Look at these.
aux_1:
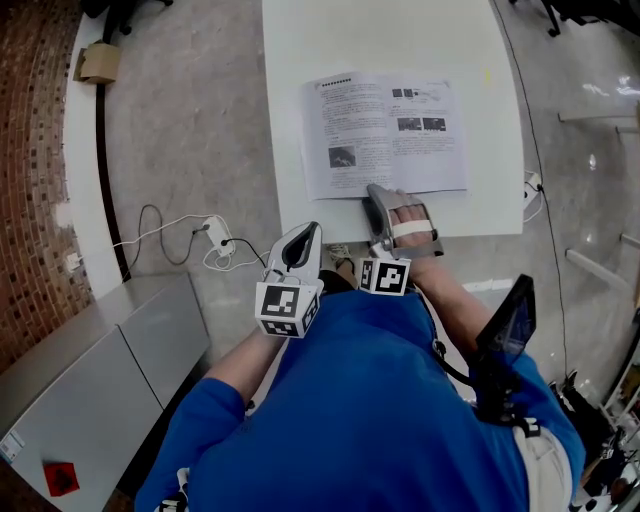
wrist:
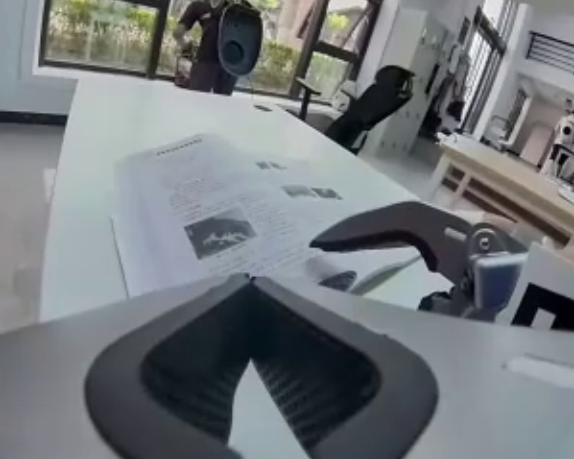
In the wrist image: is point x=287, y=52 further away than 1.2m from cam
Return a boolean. True
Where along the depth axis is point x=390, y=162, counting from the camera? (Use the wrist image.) I'd say 3.60m.
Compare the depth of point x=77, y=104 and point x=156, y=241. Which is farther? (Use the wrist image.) That's point x=77, y=104.
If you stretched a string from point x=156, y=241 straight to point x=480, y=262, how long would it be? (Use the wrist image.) My estimate is 0.23m.
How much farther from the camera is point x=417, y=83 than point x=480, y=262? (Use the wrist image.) I'd say 3.09m.
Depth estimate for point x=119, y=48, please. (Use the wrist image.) Depth: 1.80m.
